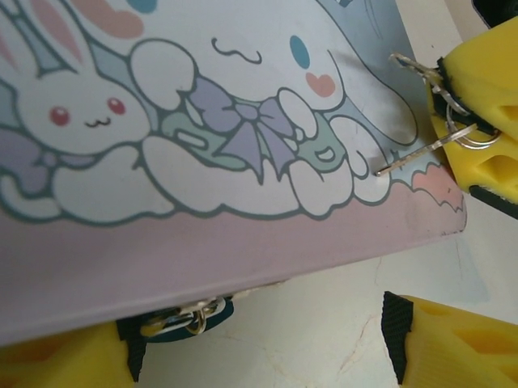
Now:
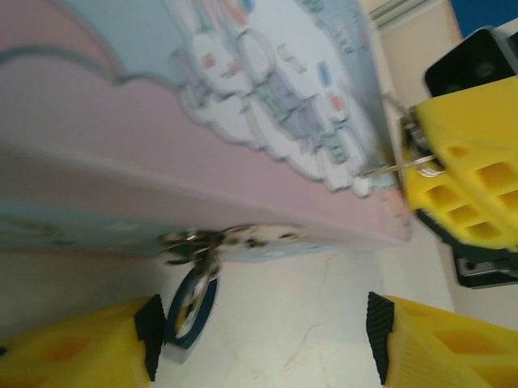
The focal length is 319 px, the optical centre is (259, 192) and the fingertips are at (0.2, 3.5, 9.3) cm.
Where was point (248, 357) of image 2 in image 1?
[295, 369]
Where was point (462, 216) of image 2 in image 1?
out of view
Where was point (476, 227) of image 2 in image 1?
out of view
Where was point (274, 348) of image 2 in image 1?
[325, 352]
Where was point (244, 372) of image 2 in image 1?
[291, 385]
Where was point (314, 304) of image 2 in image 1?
[370, 293]
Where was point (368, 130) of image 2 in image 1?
[383, 103]
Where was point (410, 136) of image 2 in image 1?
[444, 99]
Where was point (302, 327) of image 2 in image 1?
[357, 322]
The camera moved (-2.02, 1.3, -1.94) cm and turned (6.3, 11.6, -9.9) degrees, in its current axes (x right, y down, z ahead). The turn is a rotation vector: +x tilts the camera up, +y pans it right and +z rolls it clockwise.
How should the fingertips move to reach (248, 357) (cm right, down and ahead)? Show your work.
Match in image 1: (295, 369)
Lens distortion: small
Corrected for the turn = (295, 369) rotated by (-6.3, -11.6, 9.9) degrees = (194, 418)
Shift in y = 418 - 357 = 61 px
Pixels from centre = 418 - 192 = 226 px
Depth = (focal length * move down - pixels from centre * move ahead) / shift = (319 * 1.3 - 226 * (-1.94)) / 61 = (414.7 - (-438.44)) / 61 = 853.14 / 61 = 14.0 cm
Right of the camera = (x - centre x) * depth / focal length = (248 - 259) * 14.0 / 319 = -0.5 cm
Down from the camera = (y - centre y) * depth / focal length = (357 - 192) * 14.0 / 319 = 7.2 cm
From the fingertips = (right, down, depth) - fingertips = (-0.5, 7.2, 14.0) - (0.2, 3.5, 9.3) = (-0.7, 3.7, 4.7) cm
Between the fingers? no
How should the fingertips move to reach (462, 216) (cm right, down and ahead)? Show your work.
Match in image 1: out of view, so can't triangulate
Depth ~ 12.0 cm
Right of the camera = (x - centre x) * depth / focal length = (462 - 259) * 12.0 / 319 = 7.6 cm
Down from the camera = (y - centre y) * depth / focal length = (216 - 192) * 12.0 / 319 = 0.9 cm
From the fingertips = (right, down, depth) - fingertips = (7.6, 0.9, 12.0) - (0.2, 3.5, 9.3) = (7.4, -2.6, 2.7) cm
Between the fingers? no
